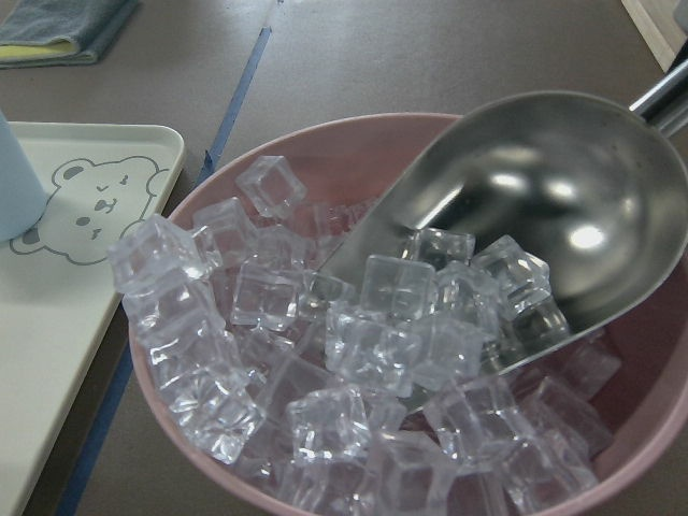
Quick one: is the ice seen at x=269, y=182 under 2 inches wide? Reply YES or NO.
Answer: YES.
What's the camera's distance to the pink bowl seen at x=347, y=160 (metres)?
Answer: 0.265 metres.
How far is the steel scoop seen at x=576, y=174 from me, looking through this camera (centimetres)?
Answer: 18.5 centimetres.
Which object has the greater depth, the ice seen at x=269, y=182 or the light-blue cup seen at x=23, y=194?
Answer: The light-blue cup.
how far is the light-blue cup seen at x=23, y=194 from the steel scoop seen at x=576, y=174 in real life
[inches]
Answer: 13.2 inches.
